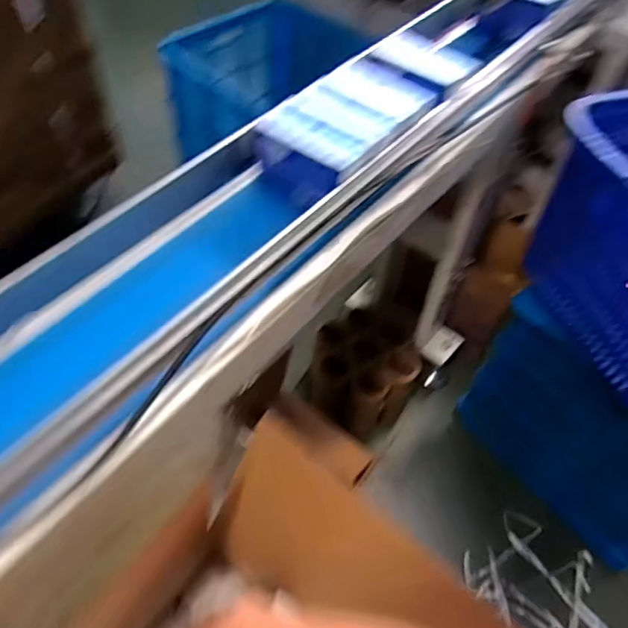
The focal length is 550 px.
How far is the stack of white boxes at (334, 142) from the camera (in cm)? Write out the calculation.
Edges: (265, 179), (401, 73)
True size: about 22.9 cm
Size in the image = sqrt((401 - 265)^2 + (179 - 73)^2) = 172 px
Distance from the camera = focal length * true size / size in the image = 550 * 22.9 / 172 = 73.2 cm
